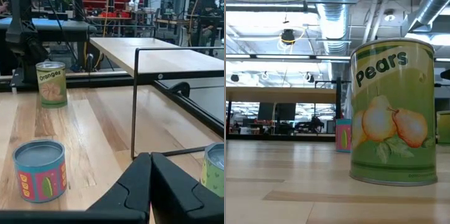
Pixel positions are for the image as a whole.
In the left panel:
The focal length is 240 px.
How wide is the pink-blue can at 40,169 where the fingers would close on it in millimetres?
59

